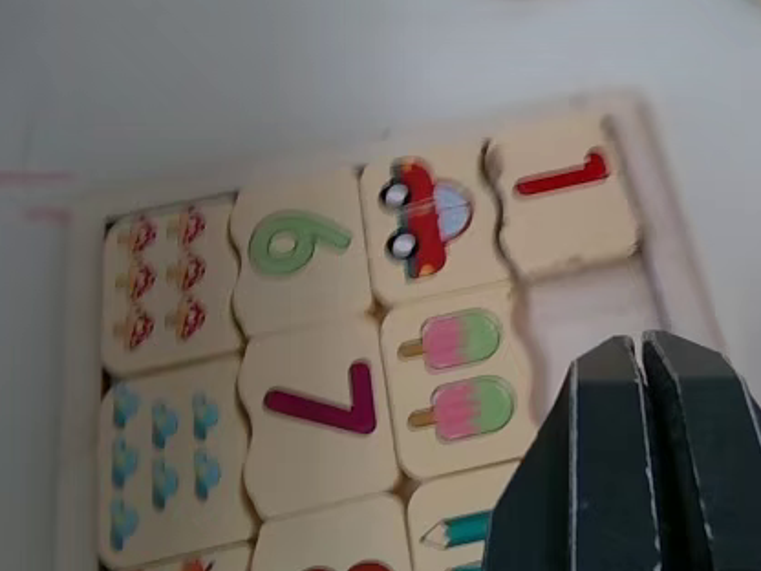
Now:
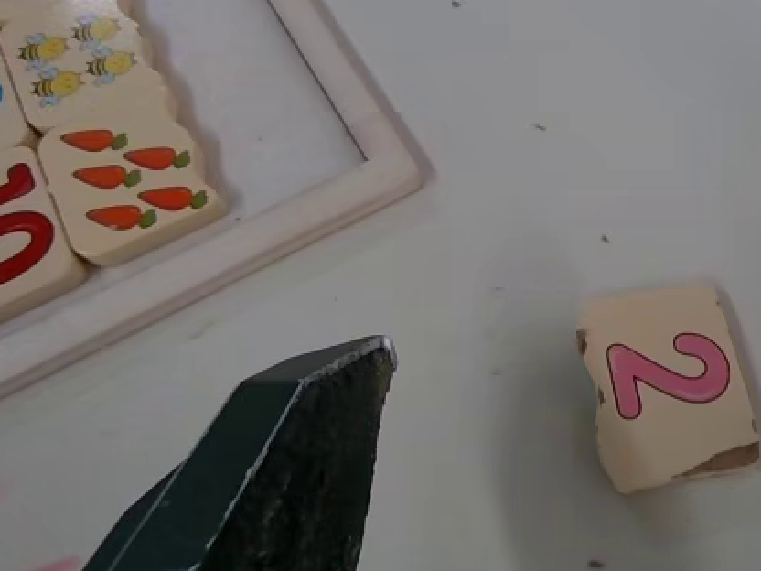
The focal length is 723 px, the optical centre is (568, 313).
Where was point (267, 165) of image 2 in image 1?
out of view
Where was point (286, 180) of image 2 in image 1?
out of view
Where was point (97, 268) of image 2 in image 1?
out of view
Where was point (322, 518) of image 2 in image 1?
on the gripper
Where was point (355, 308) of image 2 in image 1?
out of view
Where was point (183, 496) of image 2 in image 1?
on the gripper
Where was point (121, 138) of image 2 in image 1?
out of view
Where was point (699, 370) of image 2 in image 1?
out of view
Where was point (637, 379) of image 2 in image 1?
out of view
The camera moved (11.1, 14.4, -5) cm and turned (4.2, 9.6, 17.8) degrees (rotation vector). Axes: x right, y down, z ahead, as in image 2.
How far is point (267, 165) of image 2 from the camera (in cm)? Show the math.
In image 1: out of view, so can't triangulate
Depth by eye ~ 15.0 cm
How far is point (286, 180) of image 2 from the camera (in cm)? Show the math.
In image 1: out of view, so can't triangulate
Depth by eye ~ 14.9 cm
